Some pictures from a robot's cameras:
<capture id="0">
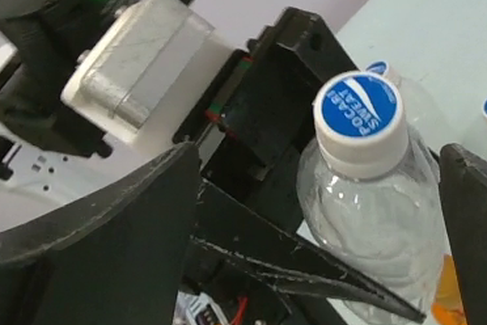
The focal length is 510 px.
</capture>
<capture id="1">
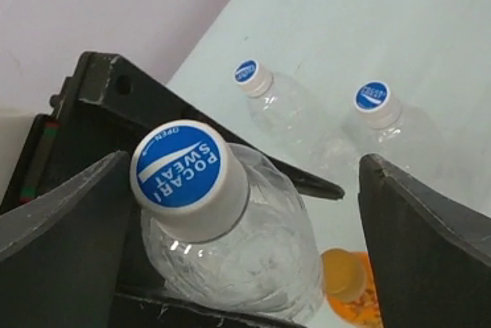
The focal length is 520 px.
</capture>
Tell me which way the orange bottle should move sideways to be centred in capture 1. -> Left
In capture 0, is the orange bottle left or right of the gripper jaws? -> Right
